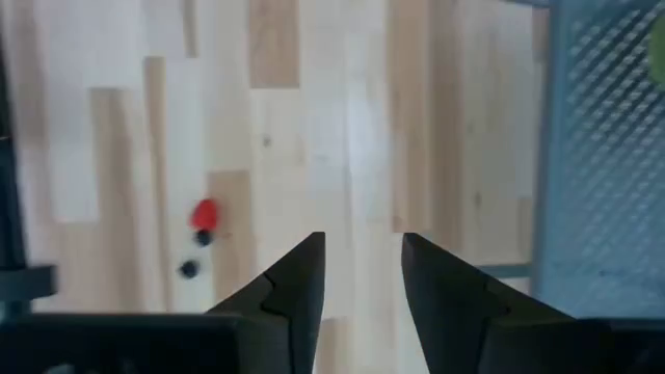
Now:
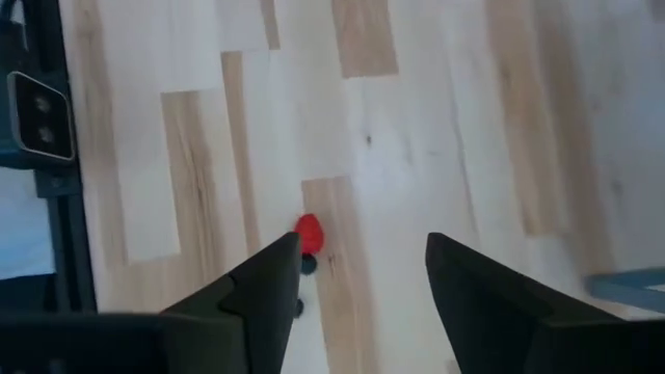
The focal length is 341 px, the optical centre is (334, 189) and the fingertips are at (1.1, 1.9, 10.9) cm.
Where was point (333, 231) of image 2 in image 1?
[230, 214]
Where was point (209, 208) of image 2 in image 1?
[126, 188]
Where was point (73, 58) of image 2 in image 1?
[10, 48]
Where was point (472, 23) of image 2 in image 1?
[373, 48]
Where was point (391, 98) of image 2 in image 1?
[291, 108]
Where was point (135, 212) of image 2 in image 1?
[62, 184]
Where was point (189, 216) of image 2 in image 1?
[109, 192]
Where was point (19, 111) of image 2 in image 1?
out of view
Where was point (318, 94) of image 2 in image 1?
[227, 100]
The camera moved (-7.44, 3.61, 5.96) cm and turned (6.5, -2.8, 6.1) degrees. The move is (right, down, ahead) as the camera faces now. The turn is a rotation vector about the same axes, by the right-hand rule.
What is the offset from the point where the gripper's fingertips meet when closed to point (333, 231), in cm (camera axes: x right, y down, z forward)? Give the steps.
In image 1: (230, 214)
Lens distortion: small
Without the rotation = (230, 214) rotated by (-6.5, 2.8, -6.1) degrees = (252, 263)
Parallax in x = 252 - 333 = -81 px
Pixels from centre = 252 - 334 = -82 px
Depth = (focal length * move right - pixels from centre * move ahead) / parallax = (341 * (-7.44) - (-82) * 5.96) / (-81) = (-2537.04 - (-488.72)) / (-81) = -2048.32 / (-81) = 25.3 cm
Right of the camera = (x - centre x) * depth / focal length = (333 - 334) * 25.3 / 341 = -0.1 cm
Down from the camera = (y - centre y) * depth / focal length = (231 - 189) * 25.3 / 341 = 3.1 cm
From the fingertips = (right, down, depth) - fingertips = (-0.1, 3.1, 25.3) - (1.1, 1.9, 10.9) = (-1.2, 1.2, 14.4) cm
Between the fingers? no
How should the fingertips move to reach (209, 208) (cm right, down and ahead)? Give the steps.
In image 1: (126, 188)
Lens distortion: small
Without the rotation = (126, 188) rotated by (-6.5, 2.8, -6.1) degrees = (149, 247)
Parallax in x = 149 - 209 = -60 px
Pixels from centre = 149 - 334 = -185 px
Depth = (focal length * move right - pixels from centre * move ahead) / parallax = (341 * (-7.44) - (-185) * 5.96) / (-60) = (-2537.04 - (-1102.6)) / (-60) = -1434.44 / (-60) = 23.9 cm
Right of the camera = (x - centre x) * depth / focal length = (209 - 334) * 23.9 / 341 = -8.8 cm
Down from the camera = (y - centre y) * depth / focal length = (208 - 189) * 23.9 / 341 = 1.3 cm
From the fingertips = (right, down, depth) - fingertips = (-8.8, 1.3, 23.9) - (1.1, 1.9, 10.9) = (-9.9, -0.6, 13.0) cm
Between the fingers? no
